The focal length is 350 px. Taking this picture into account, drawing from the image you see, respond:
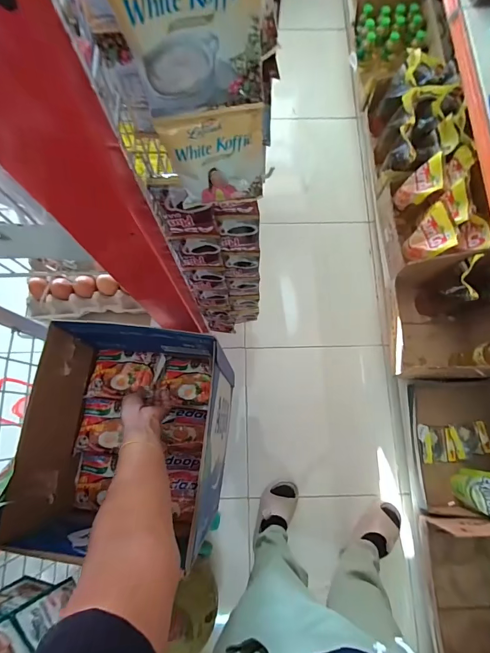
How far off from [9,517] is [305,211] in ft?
8.303

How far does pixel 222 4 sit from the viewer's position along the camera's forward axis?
0.193 meters

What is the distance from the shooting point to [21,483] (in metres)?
0.514

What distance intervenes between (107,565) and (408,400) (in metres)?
1.064

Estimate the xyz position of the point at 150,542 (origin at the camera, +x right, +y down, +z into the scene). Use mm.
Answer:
(-83, 190, 299)

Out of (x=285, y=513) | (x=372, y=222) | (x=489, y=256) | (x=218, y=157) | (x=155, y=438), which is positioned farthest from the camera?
(x=372, y=222)

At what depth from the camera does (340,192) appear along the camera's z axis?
228.9 cm

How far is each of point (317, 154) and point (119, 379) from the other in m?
2.149

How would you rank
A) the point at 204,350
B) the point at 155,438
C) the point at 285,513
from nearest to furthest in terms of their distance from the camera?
the point at 155,438 → the point at 204,350 → the point at 285,513

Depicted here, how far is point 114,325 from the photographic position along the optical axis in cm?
62.8

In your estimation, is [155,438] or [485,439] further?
[485,439]

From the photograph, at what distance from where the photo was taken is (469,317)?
1152mm

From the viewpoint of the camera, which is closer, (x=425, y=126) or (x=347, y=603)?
(x=347, y=603)

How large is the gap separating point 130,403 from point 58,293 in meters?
0.364

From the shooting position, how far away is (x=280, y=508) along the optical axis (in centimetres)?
112.2

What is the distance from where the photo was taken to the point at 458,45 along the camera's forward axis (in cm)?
99.4

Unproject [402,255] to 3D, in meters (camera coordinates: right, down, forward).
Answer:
(0.526, -0.237, 1.150)

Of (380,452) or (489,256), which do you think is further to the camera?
(380,452)

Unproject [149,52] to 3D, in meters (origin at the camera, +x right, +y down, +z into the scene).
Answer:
(-0.056, -0.161, 0.210)

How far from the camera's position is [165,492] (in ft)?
1.244

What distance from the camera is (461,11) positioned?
0.987 metres

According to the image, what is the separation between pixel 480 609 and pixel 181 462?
3.526 feet

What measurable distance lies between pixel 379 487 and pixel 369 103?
1.433 meters
